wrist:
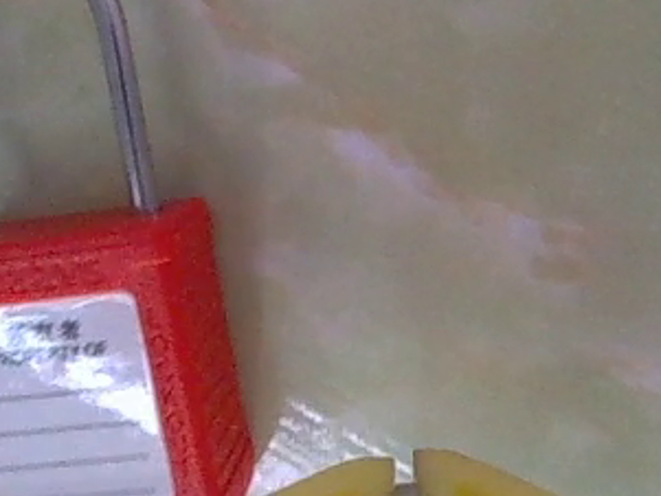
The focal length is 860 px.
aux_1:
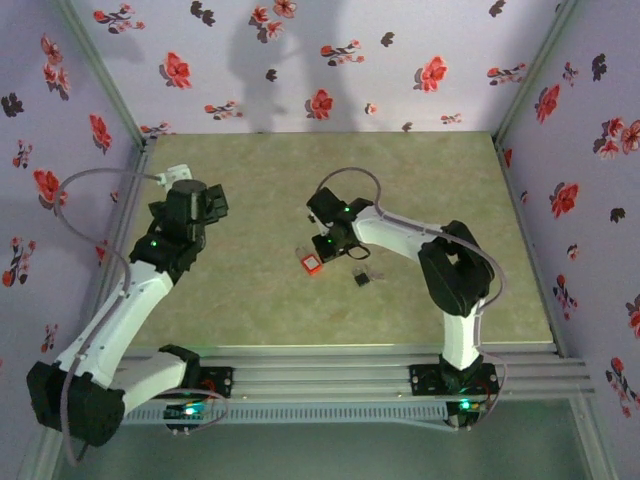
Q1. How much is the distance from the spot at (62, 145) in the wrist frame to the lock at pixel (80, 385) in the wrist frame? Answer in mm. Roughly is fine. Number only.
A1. 37

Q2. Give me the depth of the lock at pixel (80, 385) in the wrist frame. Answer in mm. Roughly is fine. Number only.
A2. 118

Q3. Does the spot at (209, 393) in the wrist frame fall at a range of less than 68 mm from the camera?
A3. No

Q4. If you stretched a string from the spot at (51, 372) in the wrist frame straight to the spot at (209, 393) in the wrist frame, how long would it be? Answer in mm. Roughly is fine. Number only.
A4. 21

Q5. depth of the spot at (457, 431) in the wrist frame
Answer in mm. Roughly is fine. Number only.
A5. 134

